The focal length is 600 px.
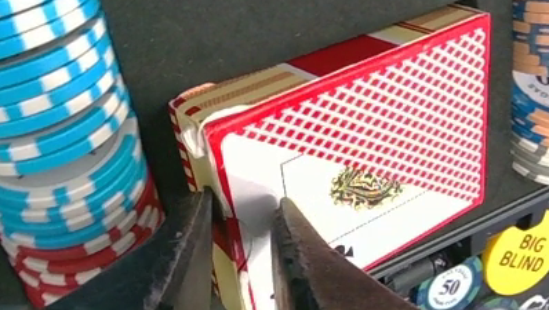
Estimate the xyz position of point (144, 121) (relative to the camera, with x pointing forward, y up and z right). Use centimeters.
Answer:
(14.6, 0.8, -3.2)

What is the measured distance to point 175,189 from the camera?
15.7 centimetres

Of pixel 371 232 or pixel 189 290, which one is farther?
pixel 371 232

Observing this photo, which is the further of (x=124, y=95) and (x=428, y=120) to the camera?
(x=428, y=120)

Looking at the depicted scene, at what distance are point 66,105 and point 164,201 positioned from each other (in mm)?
47

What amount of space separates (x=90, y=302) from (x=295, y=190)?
0.079 m

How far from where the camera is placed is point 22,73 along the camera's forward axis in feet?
0.368

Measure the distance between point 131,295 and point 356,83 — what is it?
86 mm

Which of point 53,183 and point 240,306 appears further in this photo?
point 240,306

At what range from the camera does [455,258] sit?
25.0cm

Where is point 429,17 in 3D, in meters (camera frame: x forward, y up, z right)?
(0.164, 0.038, 0.042)

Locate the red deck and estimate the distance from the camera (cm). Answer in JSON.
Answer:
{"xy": [364, 141], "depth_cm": 15.8}

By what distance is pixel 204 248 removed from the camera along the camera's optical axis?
0.127 metres

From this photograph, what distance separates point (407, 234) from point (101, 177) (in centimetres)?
9.5

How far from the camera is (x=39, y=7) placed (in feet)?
0.361

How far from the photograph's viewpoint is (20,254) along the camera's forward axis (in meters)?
0.137

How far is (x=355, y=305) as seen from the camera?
8.1 cm

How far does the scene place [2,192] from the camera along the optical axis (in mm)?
128
